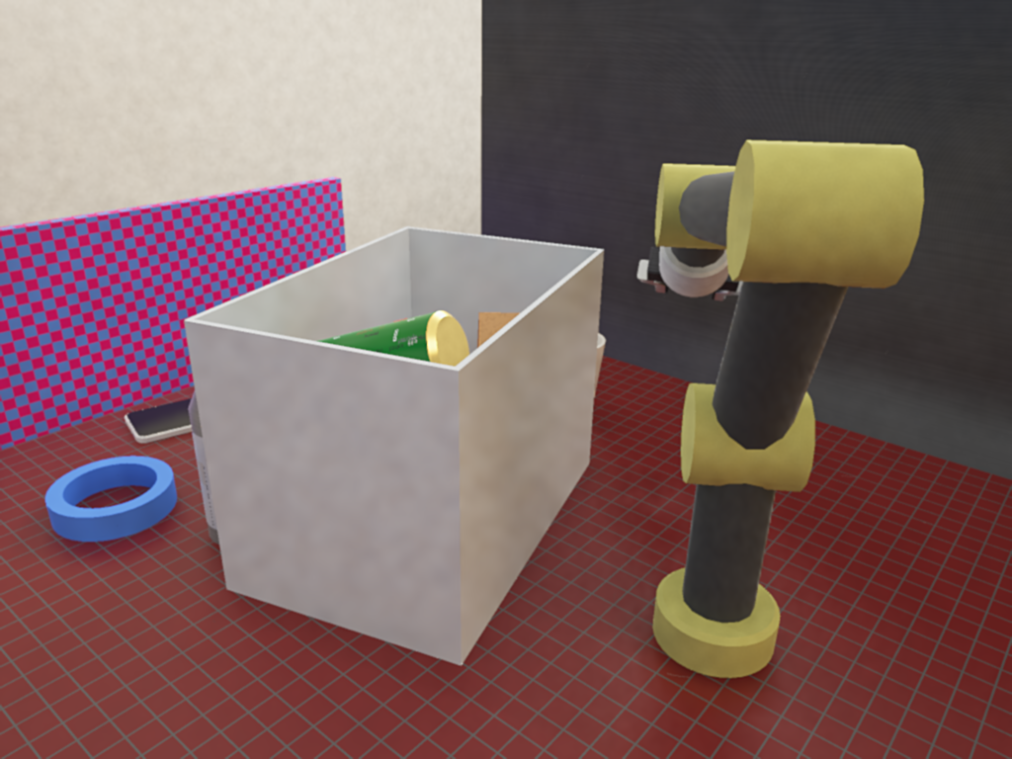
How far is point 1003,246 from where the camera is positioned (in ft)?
2.700

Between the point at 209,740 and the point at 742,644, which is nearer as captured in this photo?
the point at 209,740

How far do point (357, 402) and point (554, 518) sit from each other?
278 mm

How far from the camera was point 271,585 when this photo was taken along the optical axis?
22.96 inches

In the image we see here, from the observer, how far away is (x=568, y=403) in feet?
2.231

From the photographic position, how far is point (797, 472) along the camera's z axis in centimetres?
47.0

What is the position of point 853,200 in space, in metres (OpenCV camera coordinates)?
(0.148, -0.076, 0.333)

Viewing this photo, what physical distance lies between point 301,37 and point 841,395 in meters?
3.429

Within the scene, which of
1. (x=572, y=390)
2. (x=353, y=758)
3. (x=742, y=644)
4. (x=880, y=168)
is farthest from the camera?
(x=572, y=390)

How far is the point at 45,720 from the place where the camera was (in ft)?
1.603

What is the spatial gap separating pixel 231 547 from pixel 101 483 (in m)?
0.225

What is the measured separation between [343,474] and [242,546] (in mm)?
126

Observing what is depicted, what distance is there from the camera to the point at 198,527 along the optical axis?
0.680m

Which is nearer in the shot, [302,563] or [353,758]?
[353,758]

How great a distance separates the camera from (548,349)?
598 millimetres

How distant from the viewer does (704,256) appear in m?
0.663

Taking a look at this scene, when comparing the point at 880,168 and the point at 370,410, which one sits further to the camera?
the point at 370,410

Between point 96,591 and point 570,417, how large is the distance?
40.4 cm

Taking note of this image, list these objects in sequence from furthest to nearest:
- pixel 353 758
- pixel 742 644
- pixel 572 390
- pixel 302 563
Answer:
pixel 572 390 > pixel 302 563 > pixel 742 644 > pixel 353 758

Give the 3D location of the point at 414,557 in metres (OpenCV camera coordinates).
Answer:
(-0.060, 0.117, 0.516)

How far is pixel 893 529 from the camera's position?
694 millimetres

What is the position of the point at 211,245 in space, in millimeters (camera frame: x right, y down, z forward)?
(-436, -199, 1163)

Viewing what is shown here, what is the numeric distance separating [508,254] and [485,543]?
0.988 ft
